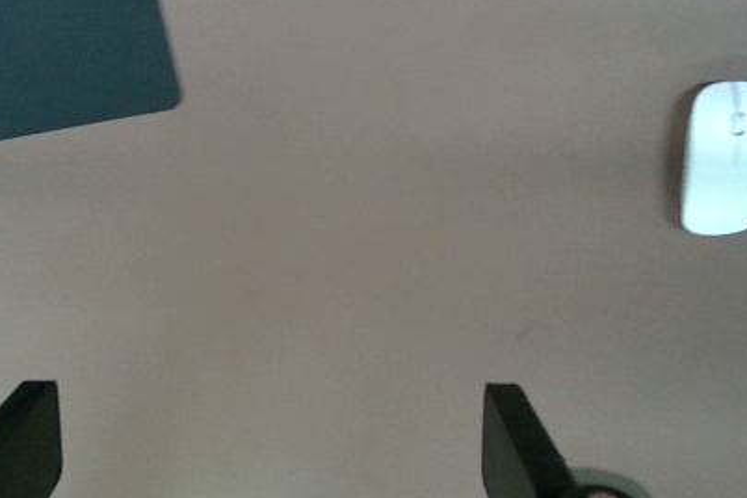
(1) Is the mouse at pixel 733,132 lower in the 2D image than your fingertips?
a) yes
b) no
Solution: b) no
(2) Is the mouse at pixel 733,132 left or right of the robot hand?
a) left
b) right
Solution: b) right
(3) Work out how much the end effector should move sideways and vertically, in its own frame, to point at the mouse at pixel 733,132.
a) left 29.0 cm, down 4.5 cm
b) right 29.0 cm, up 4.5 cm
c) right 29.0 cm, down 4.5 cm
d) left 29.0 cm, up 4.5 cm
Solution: b) right 29.0 cm, up 4.5 cm
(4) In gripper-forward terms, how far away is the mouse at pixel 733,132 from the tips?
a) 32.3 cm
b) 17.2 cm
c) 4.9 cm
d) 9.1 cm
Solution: a) 32.3 cm
